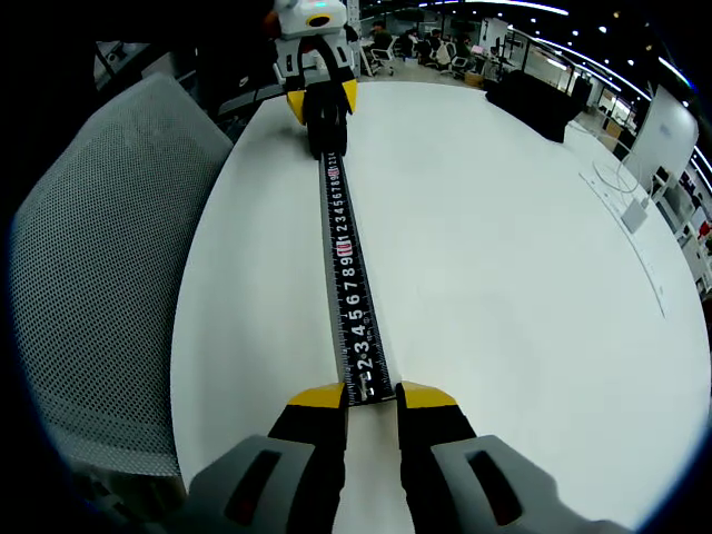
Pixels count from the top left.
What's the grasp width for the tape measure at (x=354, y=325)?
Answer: About 1.1 in
